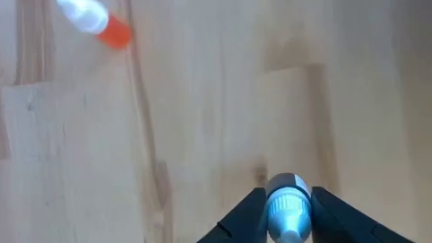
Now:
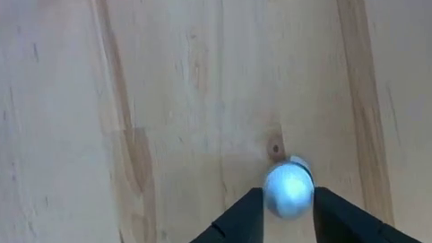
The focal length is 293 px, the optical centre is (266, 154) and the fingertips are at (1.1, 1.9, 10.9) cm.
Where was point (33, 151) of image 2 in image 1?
[79, 177]
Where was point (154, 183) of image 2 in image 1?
[172, 201]
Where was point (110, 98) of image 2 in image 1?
[141, 140]
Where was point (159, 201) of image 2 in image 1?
[176, 215]
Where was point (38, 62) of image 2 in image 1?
[86, 107]
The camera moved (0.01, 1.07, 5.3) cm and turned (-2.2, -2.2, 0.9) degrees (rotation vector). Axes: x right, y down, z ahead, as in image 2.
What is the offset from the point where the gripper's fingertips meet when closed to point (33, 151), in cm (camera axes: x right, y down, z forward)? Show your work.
Same point in image 1: (79, 177)
Lens distortion: small
Corrected for the turn = (79, 177) rotated by (2.2, 2.2, -0.9) degrees = (95, 168)
Disparity in x = 95 - 33 = 62 px
Pixels from centre = 95 - 266 = -171 px
Depth = (focal length * move right - pixels from centre * move ahead) / disparity = (293 * 0.01 - (-171) * 5.3) / 62 = (2.93 - (-906.3)) / 62 = 909.23 / 62 = 14.7 cm
Right of the camera ≈ -11.9 cm
Down from the camera ≈ -0.1 cm
Offset = (right, down, depth) - fingertips = (-11.9, -0.1, 14.7) - (1.1, 1.9, 10.9) = (-13.0, -2.0, 3.8) cm
Would closing now pinch that exact spot? no
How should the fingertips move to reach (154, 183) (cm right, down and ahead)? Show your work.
Same point in image 1: (172, 201)
Lens distortion: small
Corrected for the turn = (172, 201) rotated by (2.2, 2.2, -0.9) degrees = (185, 190)
Disparity in x = 185 - 154 = 31 px
Pixels from centre = 185 - 266 = -81 px
Depth = (focal length * move right - pixels from centre * move ahead) / disparity = (293 * 0.01 - (-81) * 5.3) / 31 = (2.93 - (-429.3)) / 31 = 432.23 / 31 = 13.9 cm
Right of the camera = (x - centre x) * depth / focal length = (154 - 266) * 13.9 / 293 = -5.3 cm
Down from the camera = (y - centre y) * depth / focal length = (183 - 154) * 13.9 / 293 = 1.4 cm
Offset = (right, down, depth) - fingertips = (-5.3, 1.4, 13.9) - (1.1, 1.9, 10.9) = (-6.4, -0.5, 3.0) cm
Would closing now pinch that exact spot? no
